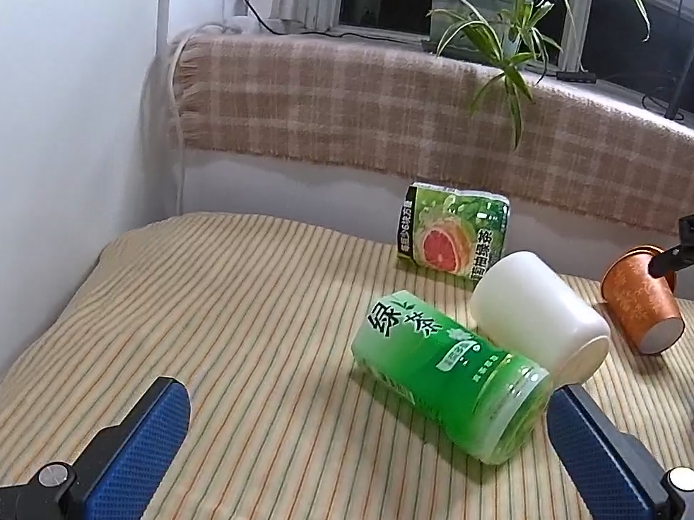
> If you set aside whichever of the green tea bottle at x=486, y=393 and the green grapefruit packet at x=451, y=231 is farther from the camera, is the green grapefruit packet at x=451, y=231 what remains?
No
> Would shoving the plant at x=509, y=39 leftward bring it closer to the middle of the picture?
Yes
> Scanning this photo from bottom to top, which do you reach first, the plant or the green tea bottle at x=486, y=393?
The green tea bottle
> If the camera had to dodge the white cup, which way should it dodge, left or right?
Left
